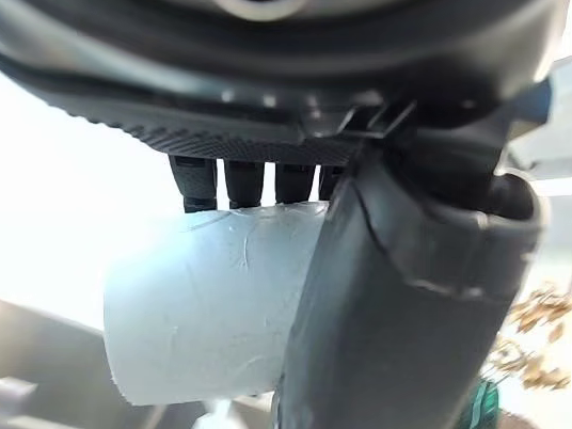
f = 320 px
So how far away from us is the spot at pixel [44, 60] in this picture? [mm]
50 millimeters
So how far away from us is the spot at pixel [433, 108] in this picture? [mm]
51 millimeters
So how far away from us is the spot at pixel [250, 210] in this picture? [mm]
101 millimeters
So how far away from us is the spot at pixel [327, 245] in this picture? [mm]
63 millimeters
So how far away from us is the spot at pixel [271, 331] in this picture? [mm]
84 millimeters
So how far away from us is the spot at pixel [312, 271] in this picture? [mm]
68 millimeters
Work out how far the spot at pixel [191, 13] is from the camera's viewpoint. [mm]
44 millimeters
